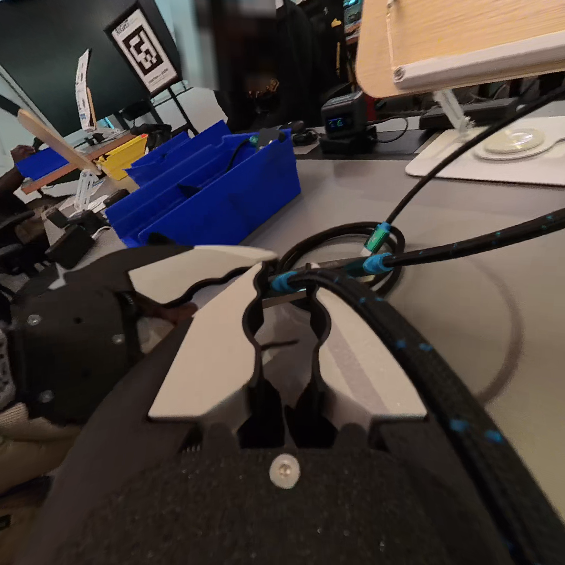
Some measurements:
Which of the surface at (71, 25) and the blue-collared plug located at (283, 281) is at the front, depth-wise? the blue-collared plug located at (283, 281)
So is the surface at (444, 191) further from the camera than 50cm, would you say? nope
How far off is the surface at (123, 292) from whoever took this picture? 15.8cm
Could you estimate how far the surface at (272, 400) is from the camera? 21.9cm
